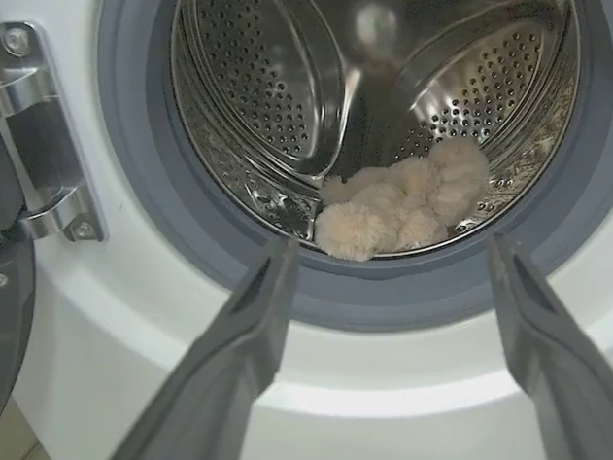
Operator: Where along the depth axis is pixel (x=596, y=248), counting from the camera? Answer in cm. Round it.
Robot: Approximately 32 cm
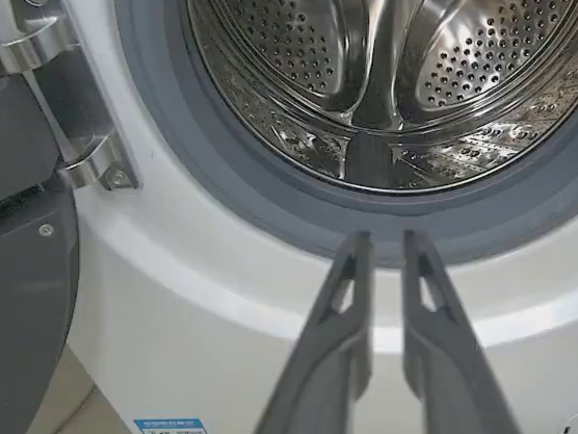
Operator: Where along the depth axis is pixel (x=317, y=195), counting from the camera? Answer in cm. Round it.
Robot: Approximately 44 cm
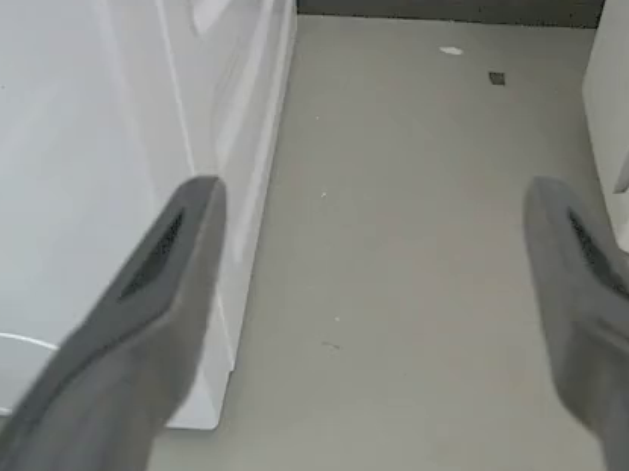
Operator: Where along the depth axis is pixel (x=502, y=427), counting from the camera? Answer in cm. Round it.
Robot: Approximately 54 cm
